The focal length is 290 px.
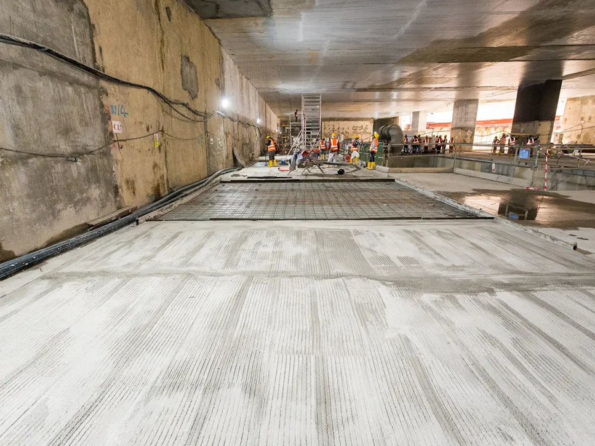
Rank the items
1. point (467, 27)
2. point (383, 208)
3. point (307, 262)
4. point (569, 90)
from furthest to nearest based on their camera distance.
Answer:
point (569, 90)
point (467, 27)
point (383, 208)
point (307, 262)

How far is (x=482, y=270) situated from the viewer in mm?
2551

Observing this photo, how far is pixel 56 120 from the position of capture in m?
3.14

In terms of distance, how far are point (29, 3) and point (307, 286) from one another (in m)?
3.85

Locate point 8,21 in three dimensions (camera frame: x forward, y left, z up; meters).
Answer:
(2.64, 2.66, 1.86)

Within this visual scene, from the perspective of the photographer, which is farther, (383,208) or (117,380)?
(383,208)

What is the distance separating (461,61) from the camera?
36.3 feet

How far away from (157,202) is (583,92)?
1012 inches

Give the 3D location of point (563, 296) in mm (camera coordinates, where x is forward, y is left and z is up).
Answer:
(2137, -1908, -530)

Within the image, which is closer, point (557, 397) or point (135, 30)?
point (557, 397)

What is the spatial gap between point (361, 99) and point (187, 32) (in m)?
17.3

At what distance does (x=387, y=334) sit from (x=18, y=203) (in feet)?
11.3

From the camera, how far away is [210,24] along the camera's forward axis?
25.3 feet

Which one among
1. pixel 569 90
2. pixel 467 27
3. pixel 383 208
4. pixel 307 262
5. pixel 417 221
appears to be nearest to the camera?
pixel 307 262

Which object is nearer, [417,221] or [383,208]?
[417,221]

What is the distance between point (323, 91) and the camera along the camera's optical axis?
17.7 m

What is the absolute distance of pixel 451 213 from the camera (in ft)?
14.6

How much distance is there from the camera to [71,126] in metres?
3.35

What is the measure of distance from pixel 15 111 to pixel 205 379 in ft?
10.2

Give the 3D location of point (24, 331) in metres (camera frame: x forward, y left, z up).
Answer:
(1.75, 1.66, -0.66)

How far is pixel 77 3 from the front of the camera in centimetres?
342

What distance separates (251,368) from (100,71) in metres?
4.27

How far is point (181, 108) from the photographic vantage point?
21.1ft
